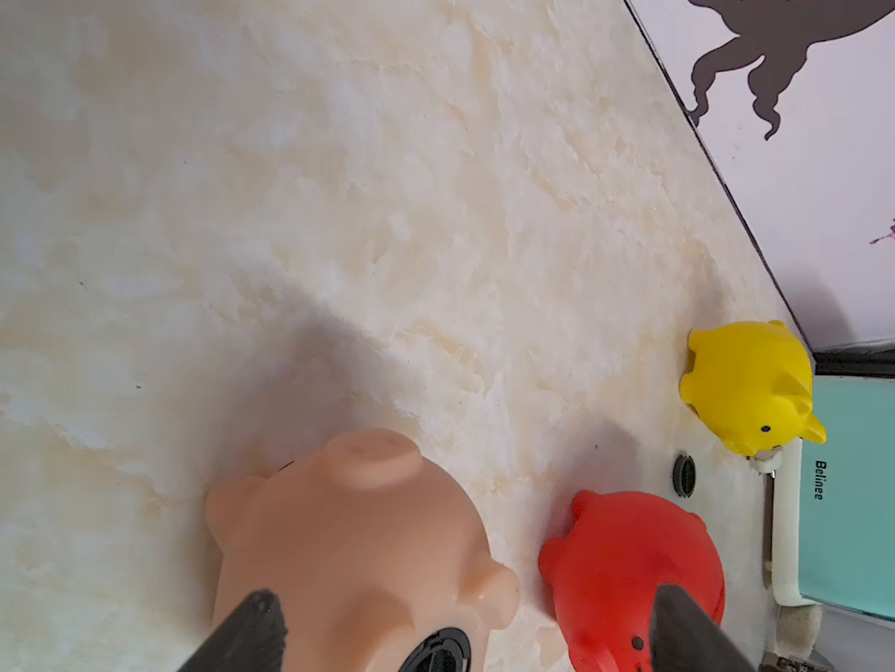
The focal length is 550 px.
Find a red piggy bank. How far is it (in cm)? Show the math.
Location: (636, 544)
Endpoints: (565, 640), (693, 513)
Span in pixels = sqrt((693 - 565)^2 + (640 - 513)^2) = 180 px
Physical span ≈ 11.2 cm
Distance from the camera = focal length * physical span / span in pixels = 550 * 11.2 / 180 = 34.2 cm
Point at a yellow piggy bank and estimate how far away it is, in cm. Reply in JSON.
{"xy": [745, 387], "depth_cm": 48.8}
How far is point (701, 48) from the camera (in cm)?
56.0
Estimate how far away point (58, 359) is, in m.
0.195
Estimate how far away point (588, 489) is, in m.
0.422
